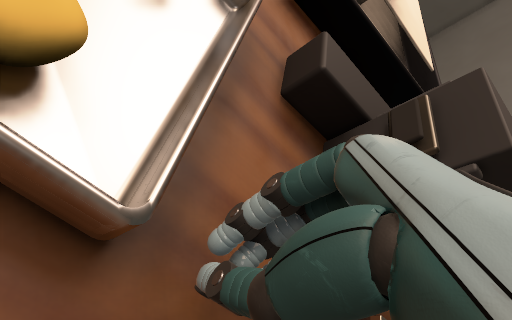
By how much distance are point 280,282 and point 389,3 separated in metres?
0.530

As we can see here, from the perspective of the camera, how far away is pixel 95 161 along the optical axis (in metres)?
0.152

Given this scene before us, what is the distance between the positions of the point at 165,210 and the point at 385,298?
119 millimetres

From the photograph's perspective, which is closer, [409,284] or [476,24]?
[409,284]

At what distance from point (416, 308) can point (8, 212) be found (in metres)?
0.132

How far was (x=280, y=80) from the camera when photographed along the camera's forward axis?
0.304 m

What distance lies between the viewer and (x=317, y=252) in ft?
0.270

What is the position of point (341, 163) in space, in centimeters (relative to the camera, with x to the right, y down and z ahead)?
(2.6, 0.1, 11.0)

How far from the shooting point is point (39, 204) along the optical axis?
129 mm

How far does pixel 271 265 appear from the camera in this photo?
0.096 meters

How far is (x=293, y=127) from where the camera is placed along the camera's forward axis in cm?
29.0

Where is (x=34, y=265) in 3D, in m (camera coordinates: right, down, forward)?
(-0.078, 0.037, 0.126)

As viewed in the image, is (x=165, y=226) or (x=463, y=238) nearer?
(x=463, y=238)

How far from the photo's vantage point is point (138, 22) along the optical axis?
0.663 feet

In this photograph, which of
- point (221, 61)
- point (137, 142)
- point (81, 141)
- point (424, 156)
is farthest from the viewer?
point (221, 61)

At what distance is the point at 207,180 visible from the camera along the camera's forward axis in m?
0.200

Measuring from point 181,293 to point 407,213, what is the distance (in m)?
0.120

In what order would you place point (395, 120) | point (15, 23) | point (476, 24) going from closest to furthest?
point (15, 23) < point (395, 120) < point (476, 24)

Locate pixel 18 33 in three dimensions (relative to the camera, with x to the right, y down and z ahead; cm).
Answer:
(-8.1, -4.3, 12.2)

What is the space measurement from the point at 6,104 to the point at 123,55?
6.5cm

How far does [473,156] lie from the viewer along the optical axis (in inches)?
7.81

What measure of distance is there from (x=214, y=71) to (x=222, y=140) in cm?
4.5

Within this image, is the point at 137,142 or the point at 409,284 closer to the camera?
the point at 409,284
